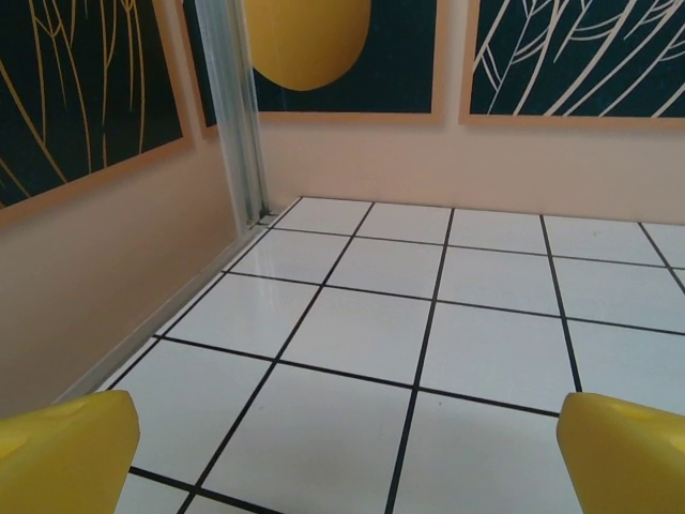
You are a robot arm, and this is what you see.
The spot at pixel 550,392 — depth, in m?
0.266 m
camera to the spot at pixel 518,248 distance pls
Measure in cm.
42.5 cm
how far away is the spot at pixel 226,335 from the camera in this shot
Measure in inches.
13.0 in
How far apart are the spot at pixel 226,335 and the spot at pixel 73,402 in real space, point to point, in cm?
25.2 cm
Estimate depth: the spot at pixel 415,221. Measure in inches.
19.4 in
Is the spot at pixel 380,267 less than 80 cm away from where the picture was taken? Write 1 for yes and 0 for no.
1
